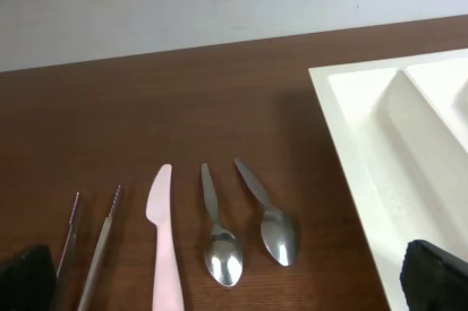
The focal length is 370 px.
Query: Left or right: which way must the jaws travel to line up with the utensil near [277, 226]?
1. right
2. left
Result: 1
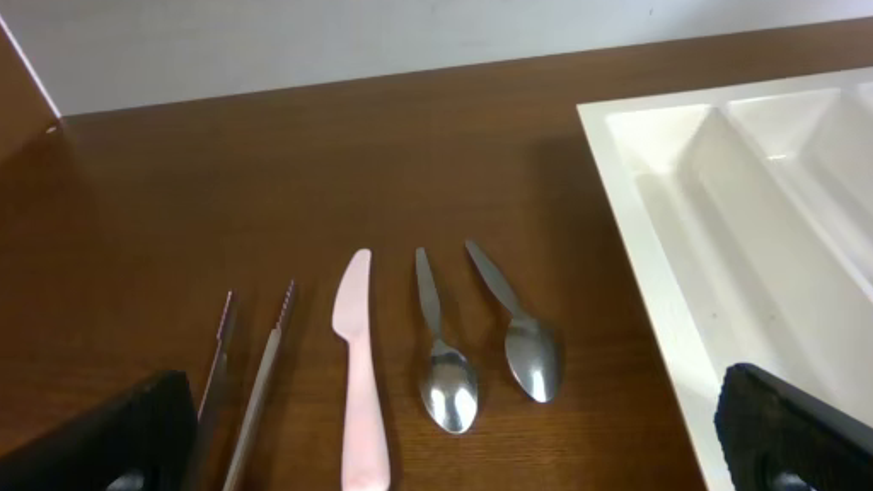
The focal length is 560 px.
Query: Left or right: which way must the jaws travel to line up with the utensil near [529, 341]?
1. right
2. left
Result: 1
